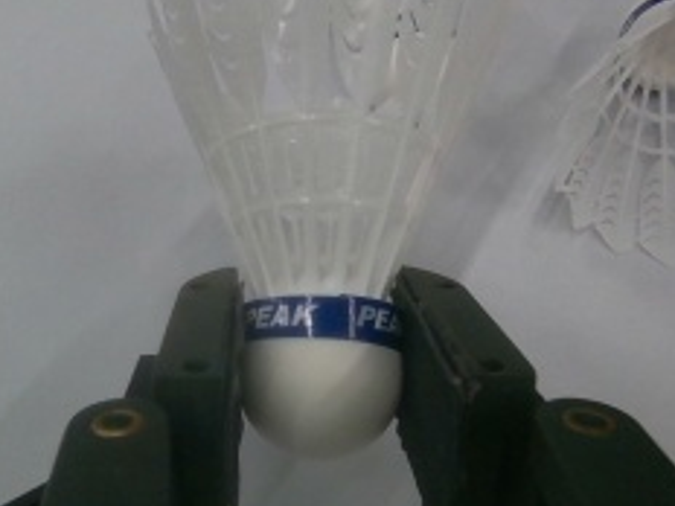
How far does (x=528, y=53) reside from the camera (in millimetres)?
202

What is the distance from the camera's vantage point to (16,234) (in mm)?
143

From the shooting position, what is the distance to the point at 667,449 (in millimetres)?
136

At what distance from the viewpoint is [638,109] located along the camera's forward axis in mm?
186

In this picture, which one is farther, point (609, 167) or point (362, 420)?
point (609, 167)

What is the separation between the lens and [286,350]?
81 millimetres

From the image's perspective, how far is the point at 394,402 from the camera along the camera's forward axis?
0.286 ft

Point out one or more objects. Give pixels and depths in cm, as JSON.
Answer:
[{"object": "shuttlecock", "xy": [324, 196], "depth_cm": 8.5}]

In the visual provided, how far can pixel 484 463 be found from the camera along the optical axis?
6.9 cm

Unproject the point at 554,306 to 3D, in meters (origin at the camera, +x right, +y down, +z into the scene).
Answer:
(0.049, 0.013, 0.152)

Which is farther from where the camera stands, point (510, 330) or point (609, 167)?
point (609, 167)

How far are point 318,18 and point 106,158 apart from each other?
9.6cm

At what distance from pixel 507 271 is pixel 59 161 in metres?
0.115

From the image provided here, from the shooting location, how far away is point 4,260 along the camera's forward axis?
0.139m

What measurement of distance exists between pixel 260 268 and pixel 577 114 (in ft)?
0.407

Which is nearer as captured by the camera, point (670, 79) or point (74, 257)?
point (74, 257)

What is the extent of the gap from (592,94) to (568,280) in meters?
0.056

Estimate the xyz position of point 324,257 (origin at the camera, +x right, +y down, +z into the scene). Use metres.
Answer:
(-0.002, 0.001, 0.085)
